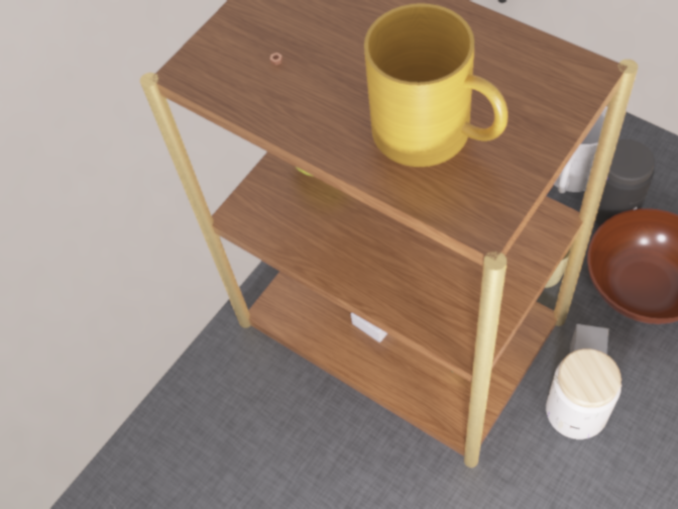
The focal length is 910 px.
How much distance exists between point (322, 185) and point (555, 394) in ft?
1.248

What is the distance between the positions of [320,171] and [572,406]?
0.489m

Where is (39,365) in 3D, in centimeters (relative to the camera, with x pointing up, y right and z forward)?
(-26.2, -70.9, 215.8)

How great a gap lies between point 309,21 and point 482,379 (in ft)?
1.274

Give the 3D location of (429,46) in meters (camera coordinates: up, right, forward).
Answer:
(0.174, 0.076, 0.758)

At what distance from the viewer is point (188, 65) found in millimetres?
850

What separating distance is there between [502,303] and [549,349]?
285mm

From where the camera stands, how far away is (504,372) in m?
1.192

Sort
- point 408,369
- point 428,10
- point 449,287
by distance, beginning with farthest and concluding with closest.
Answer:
point 408,369 → point 449,287 → point 428,10

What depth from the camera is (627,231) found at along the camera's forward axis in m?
1.268

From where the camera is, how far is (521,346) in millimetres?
1208

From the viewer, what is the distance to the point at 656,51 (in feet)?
8.136

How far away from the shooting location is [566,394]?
106.9cm

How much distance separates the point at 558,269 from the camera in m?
1.210

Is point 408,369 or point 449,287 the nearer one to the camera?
point 449,287

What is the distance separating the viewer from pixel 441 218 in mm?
740

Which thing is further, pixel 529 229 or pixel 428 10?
pixel 529 229

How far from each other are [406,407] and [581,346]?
0.783ft

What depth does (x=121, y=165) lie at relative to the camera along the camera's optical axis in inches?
96.06

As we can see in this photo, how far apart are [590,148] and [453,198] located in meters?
0.576

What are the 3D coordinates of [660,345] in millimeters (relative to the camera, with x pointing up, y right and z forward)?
(-123, 432, 1210)

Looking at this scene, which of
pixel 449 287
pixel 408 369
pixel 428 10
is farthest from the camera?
pixel 408 369
